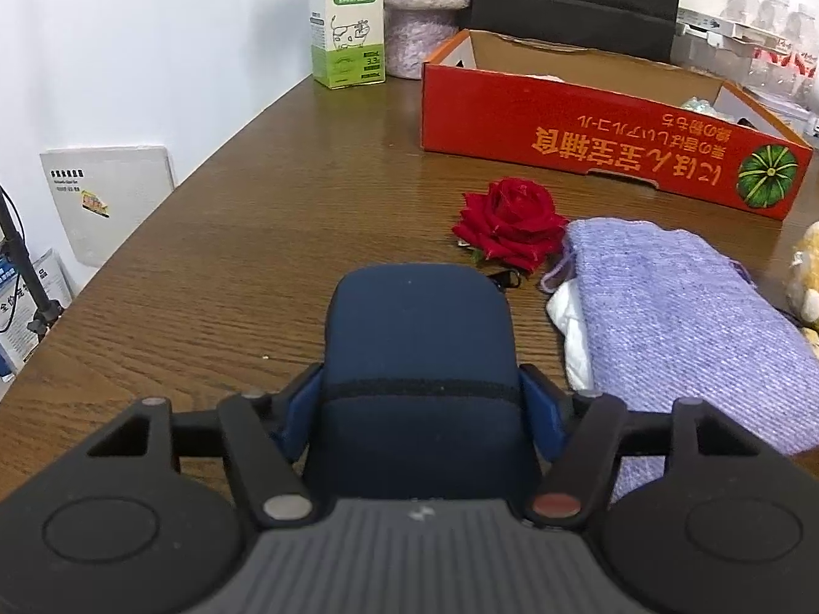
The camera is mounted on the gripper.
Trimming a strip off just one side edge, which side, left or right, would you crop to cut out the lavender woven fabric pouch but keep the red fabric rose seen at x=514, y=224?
Right.

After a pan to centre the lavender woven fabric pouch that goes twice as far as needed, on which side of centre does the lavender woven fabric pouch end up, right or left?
Left.

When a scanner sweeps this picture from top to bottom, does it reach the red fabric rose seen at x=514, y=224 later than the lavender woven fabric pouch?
No.

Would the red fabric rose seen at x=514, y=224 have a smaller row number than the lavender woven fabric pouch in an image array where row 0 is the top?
Yes.

